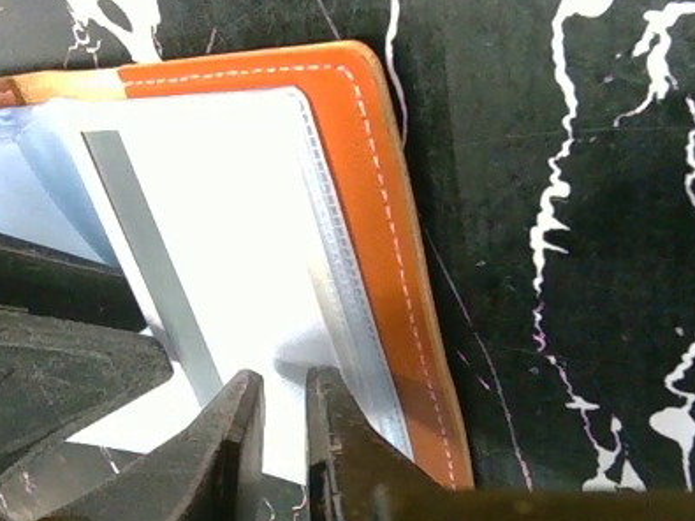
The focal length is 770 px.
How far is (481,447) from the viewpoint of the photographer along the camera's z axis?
14.8cm

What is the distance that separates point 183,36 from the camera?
0.469ft

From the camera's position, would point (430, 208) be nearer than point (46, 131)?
Yes

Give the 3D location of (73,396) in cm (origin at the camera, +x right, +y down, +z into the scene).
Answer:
(-5.8, 2.9, 15.8)

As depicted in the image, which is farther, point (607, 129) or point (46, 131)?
point (46, 131)

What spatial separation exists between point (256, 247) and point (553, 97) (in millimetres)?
58

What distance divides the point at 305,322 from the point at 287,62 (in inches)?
1.89

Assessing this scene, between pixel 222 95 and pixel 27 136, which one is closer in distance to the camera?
pixel 222 95

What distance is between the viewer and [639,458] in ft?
0.42

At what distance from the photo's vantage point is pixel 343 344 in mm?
141

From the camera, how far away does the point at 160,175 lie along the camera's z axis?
0.14 meters

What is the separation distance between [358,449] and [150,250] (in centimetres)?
7.4

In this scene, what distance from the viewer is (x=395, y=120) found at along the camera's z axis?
12.4 centimetres

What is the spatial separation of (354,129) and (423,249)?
24 mm

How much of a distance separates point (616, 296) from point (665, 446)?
28 mm

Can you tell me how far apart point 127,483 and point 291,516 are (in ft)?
0.41

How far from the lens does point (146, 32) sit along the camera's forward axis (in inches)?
5.82

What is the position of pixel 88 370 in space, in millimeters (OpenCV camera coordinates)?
(-54, 23, 156)

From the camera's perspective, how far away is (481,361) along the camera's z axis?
138 millimetres

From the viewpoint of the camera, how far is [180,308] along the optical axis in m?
0.16

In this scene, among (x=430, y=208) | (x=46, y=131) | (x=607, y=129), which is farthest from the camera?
(x=46, y=131)

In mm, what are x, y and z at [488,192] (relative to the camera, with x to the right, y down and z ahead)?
(22, -10, 121)

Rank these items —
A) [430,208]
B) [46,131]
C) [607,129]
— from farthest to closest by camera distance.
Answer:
[46,131], [430,208], [607,129]
